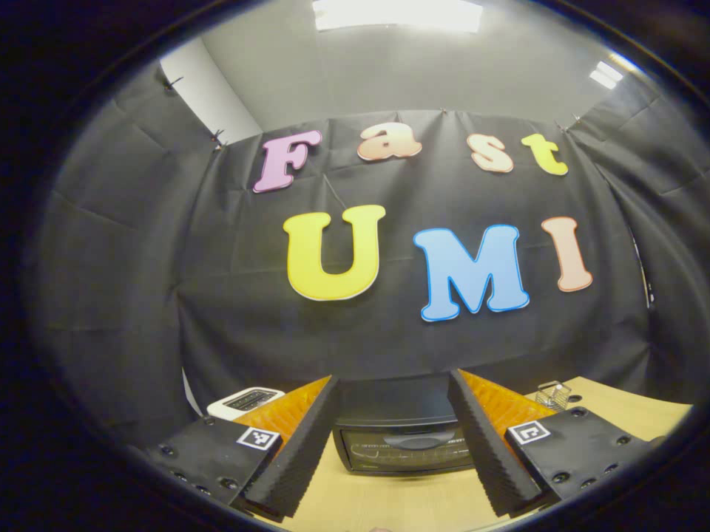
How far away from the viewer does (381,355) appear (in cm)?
63.4

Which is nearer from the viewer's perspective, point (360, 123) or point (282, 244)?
point (282, 244)

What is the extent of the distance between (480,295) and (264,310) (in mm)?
682

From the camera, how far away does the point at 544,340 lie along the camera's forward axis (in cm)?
53.0

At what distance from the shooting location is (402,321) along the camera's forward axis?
649 millimetres

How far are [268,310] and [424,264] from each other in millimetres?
526

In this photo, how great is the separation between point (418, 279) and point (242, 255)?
63.5 centimetres

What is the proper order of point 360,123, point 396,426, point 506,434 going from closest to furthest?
point 506,434, point 396,426, point 360,123

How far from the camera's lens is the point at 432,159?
0.819 meters

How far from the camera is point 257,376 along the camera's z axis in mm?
694

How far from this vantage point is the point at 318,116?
7.692ft

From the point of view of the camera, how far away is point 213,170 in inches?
40.21

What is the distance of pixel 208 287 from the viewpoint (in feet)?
2.548

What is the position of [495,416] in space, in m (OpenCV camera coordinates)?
(0.060, 0.077, 0.071)

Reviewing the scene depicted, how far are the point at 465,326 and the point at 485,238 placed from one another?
1.079 feet

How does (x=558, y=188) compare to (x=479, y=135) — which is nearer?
(x=558, y=188)

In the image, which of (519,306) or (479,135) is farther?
(479,135)

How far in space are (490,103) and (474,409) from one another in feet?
9.521

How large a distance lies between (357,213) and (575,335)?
0.906 m

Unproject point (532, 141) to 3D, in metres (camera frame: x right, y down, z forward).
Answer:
(0.848, -0.724, 0.766)

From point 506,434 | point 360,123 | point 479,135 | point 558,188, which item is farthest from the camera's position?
point 360,123

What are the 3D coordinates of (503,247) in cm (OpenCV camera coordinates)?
(47.2, -7.2, 65.1)

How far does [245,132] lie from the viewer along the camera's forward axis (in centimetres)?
218.6
